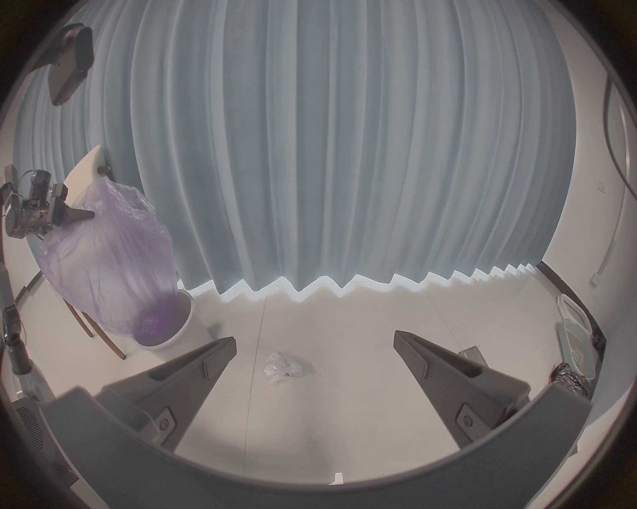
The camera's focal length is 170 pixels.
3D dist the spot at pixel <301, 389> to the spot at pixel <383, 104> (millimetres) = 895
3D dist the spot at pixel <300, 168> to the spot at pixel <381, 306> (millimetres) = 647
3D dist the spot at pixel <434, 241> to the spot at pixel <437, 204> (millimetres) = 173
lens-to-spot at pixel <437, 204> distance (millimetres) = 568
